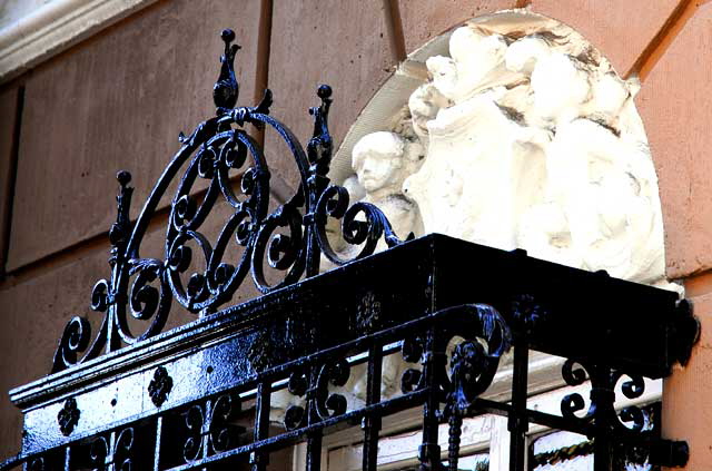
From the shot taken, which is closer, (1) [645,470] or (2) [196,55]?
(1) [645,470]

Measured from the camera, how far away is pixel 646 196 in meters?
6.75

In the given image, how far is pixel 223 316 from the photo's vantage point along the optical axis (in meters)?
6.52

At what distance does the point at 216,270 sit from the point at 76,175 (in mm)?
3130

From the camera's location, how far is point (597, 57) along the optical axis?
282 inches

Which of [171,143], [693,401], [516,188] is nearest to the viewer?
[693,401]

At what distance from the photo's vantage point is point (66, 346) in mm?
7445

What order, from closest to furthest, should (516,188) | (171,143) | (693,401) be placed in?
1. (693,401)
2. (516,188)
3. (171,143)

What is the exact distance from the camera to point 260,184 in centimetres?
671

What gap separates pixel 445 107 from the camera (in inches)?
305

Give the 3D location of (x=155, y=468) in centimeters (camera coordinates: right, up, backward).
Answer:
(-51, -59, -685)

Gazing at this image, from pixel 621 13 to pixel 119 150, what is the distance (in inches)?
119

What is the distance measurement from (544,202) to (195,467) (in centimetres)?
131

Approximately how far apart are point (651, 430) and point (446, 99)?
5.47 feet

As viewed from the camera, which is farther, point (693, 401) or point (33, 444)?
point (33, 444)

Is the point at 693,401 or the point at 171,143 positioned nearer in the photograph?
the point at 693,401

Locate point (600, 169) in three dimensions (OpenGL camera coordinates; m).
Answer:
(0.62, 0.17, -6.94)

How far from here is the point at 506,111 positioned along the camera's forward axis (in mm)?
7359

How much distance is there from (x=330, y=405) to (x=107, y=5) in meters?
4.18

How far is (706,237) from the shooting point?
6339 mm

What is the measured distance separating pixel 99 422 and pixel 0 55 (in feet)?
12.5

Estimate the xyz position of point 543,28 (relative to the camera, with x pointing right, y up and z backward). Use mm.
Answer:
(510, 563, -7405)

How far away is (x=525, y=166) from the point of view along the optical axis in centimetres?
732
